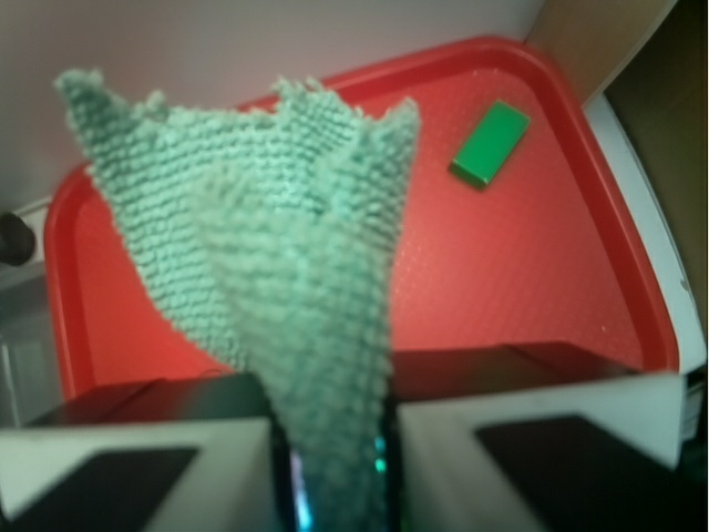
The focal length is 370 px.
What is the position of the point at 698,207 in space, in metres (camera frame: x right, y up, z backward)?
(0.244, 0.043, -0.220)

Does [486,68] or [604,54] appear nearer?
[604,54]

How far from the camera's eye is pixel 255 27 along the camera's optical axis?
22.2 cm

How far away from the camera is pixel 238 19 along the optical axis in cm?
21.3

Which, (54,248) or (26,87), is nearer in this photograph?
(26,87)

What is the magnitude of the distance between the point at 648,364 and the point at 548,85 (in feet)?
0.681

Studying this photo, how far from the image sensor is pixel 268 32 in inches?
8.98

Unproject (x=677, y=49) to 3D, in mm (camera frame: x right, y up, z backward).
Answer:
(215, 140, -196)

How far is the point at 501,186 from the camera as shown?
0.260m

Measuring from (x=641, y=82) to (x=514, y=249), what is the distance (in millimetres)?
152

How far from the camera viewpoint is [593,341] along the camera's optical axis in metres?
0.237

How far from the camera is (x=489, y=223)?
257 mm

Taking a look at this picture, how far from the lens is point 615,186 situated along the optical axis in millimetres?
235

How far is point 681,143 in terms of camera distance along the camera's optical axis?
219mm

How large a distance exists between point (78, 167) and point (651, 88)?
1.430 ft

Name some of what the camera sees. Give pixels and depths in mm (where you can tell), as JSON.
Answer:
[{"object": "blue cloth", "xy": [288, 255]}, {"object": "red tray", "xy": [521, 266], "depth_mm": 250}]

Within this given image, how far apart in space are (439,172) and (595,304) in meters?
0.142
